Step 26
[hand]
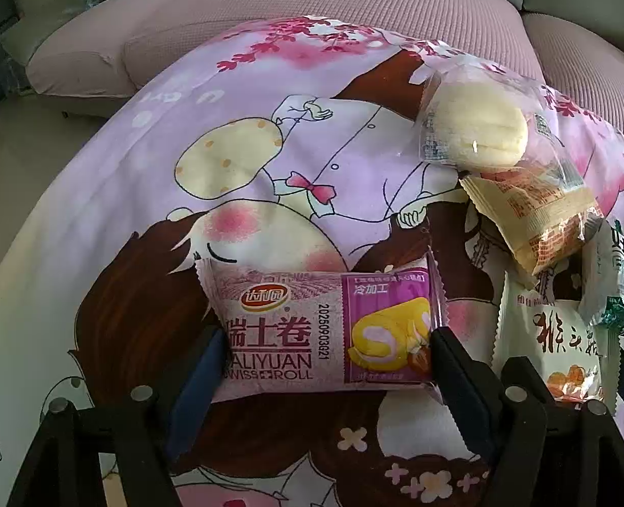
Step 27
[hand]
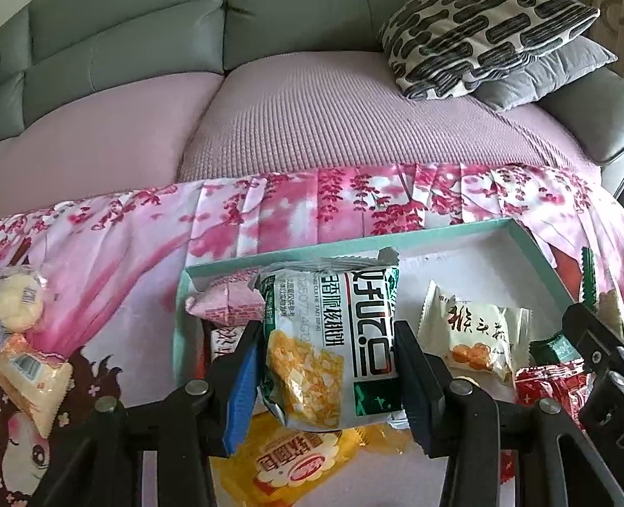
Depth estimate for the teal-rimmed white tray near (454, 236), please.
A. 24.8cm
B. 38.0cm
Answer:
A. 24.8cm
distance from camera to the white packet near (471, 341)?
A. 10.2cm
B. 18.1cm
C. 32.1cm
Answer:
B. 18.1cm
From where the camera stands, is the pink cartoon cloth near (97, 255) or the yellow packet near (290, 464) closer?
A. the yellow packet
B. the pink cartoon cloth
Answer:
A. the yellow packet
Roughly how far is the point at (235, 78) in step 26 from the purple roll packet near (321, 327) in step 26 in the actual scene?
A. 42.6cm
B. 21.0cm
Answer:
B. 21.0cm
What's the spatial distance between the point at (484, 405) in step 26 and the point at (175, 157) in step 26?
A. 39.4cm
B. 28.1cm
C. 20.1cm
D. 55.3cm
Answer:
C. 20.1cm
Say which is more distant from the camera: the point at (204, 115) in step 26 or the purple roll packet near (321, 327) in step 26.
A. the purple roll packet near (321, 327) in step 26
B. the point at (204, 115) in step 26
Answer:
B. the point at (204, 115) in step 26
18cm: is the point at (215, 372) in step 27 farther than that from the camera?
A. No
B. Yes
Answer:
A. No
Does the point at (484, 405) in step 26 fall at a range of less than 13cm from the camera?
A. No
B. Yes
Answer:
B. Yes
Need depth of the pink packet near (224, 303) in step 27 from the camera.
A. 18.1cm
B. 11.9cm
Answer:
A. 18.1cm
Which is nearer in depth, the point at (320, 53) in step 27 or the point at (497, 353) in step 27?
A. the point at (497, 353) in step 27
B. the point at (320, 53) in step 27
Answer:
A. the point at (497, 353) in step 27
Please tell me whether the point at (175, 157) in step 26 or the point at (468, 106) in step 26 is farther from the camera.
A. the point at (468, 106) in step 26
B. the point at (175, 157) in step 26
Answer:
B. the point at (175, 157) in step 26
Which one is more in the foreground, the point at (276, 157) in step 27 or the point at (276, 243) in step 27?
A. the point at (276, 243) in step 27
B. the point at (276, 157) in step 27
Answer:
A. the point at (276, 243) in step 27
